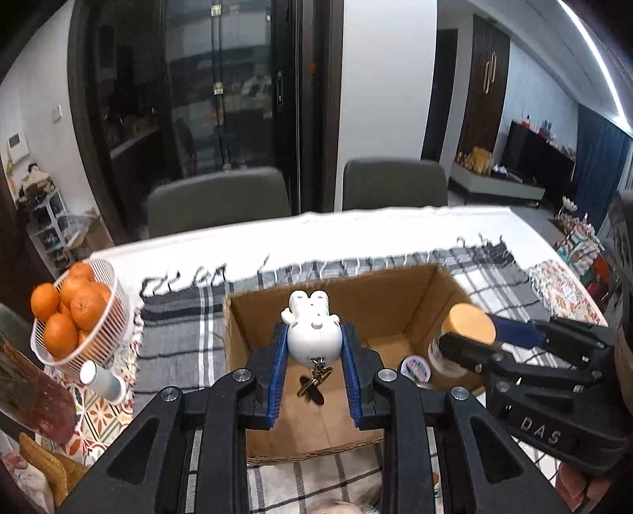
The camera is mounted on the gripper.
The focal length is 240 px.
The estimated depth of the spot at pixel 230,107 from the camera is 106.8 centimeters.
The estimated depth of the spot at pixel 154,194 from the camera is 49.2 centimeters.
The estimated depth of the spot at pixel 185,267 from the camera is 45.2 centimeters.
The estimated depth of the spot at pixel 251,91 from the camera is 103.4 centimeters.
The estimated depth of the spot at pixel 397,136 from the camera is 127.2 centimeters.
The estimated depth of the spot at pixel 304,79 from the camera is 106.9 centimeters.
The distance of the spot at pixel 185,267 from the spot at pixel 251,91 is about 112.3 centimeters.
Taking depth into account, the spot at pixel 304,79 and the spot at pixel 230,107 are 44.9 centimeters apart.
